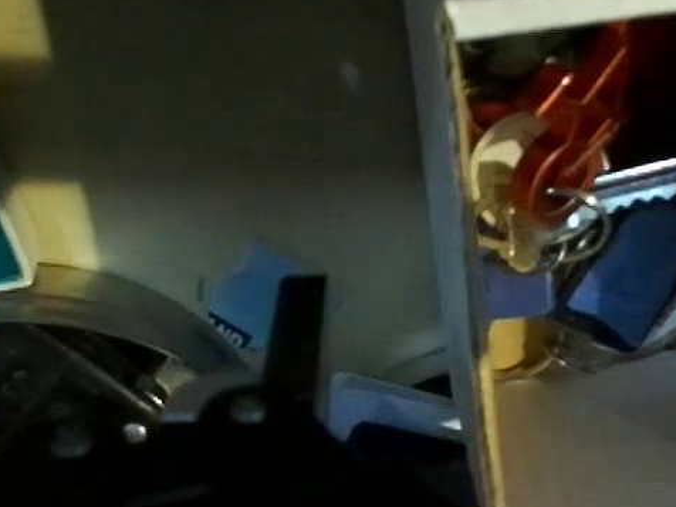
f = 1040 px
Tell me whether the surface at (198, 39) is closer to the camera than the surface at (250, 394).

No.

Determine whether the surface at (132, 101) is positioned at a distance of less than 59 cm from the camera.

Yes.

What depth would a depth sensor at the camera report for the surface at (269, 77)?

I'd estimate 24.1 cm.

